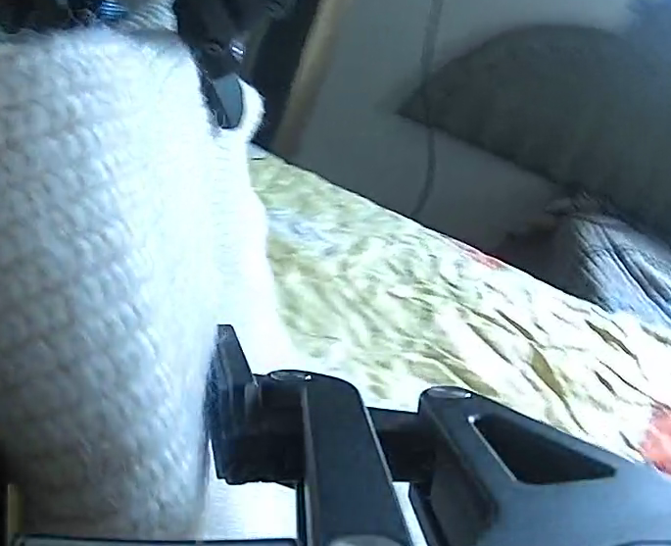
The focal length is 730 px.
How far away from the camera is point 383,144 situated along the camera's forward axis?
1495 millimetres

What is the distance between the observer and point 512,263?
1.40 meters

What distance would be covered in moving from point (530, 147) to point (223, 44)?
1348mm

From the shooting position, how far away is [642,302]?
0.98 m

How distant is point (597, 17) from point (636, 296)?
699 millimetres

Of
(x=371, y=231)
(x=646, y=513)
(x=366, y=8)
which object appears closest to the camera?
(x=646, y=513)

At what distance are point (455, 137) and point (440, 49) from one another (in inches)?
7.15

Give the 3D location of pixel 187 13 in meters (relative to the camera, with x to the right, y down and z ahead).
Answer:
(-0.043, -0.079, 0.208)

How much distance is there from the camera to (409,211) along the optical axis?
5.012 feet

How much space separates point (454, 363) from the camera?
475 mm

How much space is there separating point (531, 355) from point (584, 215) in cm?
87.0

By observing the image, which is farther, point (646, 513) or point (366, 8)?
point (366, 8)

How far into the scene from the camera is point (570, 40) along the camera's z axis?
1.41 m

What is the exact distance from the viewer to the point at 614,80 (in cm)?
141.5

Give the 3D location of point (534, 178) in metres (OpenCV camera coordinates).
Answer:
(0.424, -0.183, 1.493)

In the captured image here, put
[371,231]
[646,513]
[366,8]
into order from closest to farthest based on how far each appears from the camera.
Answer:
[646,513] < [371,231] < [366,8]

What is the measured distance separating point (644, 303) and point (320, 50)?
1.990ft

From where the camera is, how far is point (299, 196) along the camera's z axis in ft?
2.19

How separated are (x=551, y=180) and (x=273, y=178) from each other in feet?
3.16

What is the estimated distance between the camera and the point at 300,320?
44.2cm

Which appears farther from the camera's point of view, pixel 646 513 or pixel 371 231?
pixel 371 231

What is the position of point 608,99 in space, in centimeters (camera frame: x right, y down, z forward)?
(58.7, -33.4, 142.9)
